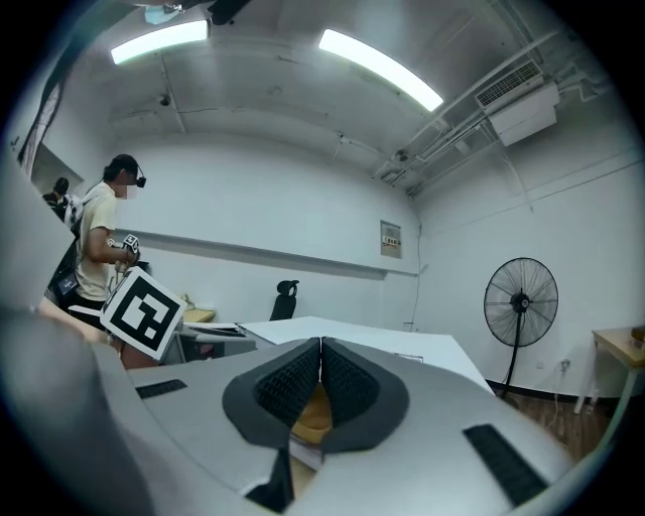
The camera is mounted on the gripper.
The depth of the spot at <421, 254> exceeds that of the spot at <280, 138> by 0.60 m.
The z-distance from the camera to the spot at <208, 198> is 1.44 m.
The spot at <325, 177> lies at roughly 1.98 m from the camera.
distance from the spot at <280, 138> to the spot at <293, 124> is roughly 0.30 m
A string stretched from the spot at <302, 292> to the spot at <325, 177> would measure 1.58 m.
